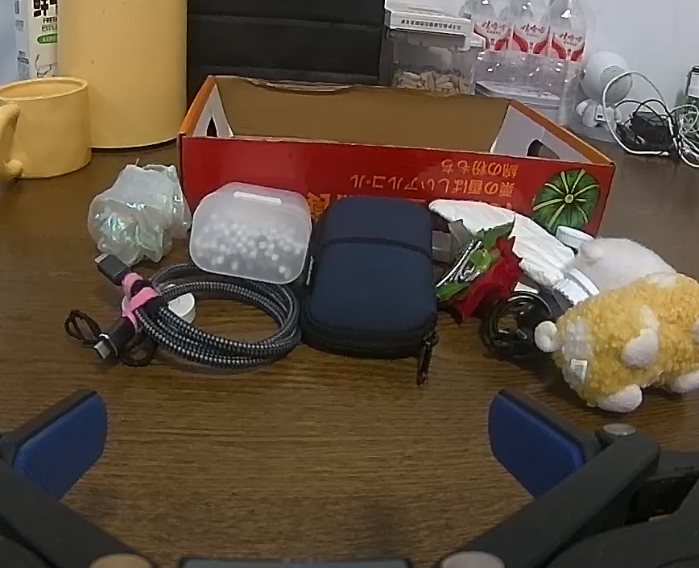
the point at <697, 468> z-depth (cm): 9
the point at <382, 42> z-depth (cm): 69
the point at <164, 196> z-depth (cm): 35
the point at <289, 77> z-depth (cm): 69
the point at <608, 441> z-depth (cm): 10
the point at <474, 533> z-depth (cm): 22
